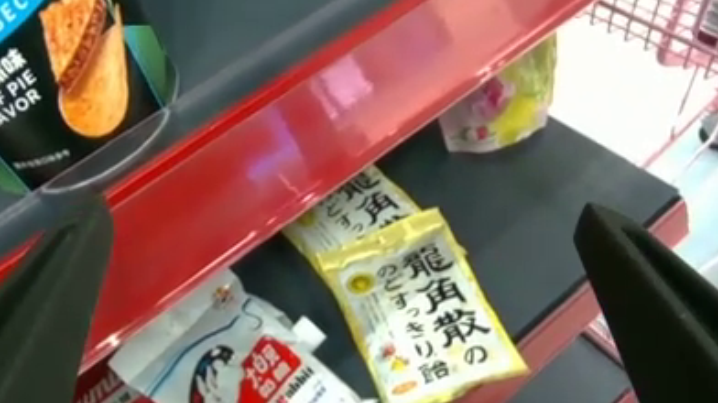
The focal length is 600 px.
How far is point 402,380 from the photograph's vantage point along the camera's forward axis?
0.521 m

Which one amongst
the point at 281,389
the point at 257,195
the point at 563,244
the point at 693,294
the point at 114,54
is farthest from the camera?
the point at 563,244

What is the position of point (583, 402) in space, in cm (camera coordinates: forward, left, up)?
(90.5, -32.8, -29.7)

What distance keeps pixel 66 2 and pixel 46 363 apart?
8.7cm

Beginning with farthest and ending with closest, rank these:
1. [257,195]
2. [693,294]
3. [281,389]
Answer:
[281,389]
[257,195]
[693,294]

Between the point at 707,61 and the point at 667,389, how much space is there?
1.967ft

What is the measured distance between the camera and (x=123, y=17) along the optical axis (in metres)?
0.154

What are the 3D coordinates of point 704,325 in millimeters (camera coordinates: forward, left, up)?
(95, -52, -19)

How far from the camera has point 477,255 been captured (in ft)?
2.039

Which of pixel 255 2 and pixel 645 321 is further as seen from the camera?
pixel 255 2

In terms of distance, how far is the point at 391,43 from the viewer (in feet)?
0.653

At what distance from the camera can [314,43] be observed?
7.45 inches

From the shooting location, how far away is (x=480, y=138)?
2.253ft

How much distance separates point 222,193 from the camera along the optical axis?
180 millimetres

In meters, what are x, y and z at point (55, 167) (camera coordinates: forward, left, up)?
(0.157, 0.082, 0.009)

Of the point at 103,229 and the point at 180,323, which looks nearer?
the point at 103,229

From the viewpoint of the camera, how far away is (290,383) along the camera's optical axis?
0.518 meters

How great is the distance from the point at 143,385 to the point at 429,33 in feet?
1.445

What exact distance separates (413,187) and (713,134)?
833mm

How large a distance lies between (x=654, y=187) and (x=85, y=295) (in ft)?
2.116

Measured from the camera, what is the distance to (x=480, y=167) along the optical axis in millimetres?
691

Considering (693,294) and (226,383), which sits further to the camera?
(226,383)

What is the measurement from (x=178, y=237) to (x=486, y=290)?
1.518 feet
